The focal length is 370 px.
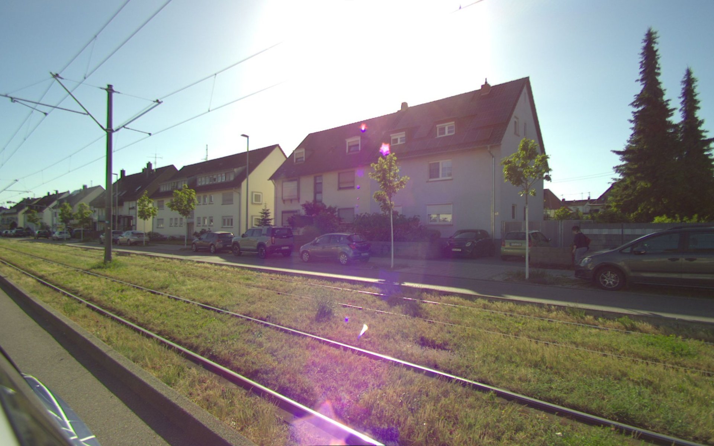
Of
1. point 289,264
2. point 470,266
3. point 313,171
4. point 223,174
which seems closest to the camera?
point 470,266

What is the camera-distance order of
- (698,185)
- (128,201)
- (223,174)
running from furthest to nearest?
(128,201)
(223,174)
(698,185)

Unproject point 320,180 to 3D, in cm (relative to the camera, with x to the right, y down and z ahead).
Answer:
(-275, -350, 3263)

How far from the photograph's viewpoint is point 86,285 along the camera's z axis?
9.59 metres

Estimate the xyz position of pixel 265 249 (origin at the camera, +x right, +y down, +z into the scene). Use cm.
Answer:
(-475, 149, 2055)

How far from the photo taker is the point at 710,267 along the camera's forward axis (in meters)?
8.75

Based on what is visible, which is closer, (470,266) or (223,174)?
(470,266)

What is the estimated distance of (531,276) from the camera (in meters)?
12.0

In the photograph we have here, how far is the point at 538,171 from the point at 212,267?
483 inches

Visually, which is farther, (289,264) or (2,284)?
(289,264)

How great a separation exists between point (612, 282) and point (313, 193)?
2529cm

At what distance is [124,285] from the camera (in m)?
9.09

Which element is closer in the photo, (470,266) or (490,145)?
(470,266)

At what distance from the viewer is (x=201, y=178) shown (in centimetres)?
4742

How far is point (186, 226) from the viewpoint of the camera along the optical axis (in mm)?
49458

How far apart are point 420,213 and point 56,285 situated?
20.3 meters

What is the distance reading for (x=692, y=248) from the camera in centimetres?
907

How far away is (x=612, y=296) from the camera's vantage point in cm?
874

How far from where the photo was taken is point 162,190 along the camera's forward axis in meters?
55.0

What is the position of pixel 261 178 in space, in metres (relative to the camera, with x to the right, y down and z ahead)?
(-10.39, -4.84, 42.83)

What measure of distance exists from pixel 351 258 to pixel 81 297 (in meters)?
10.6

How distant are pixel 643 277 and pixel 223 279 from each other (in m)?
11.6

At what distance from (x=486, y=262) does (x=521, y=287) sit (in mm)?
7354
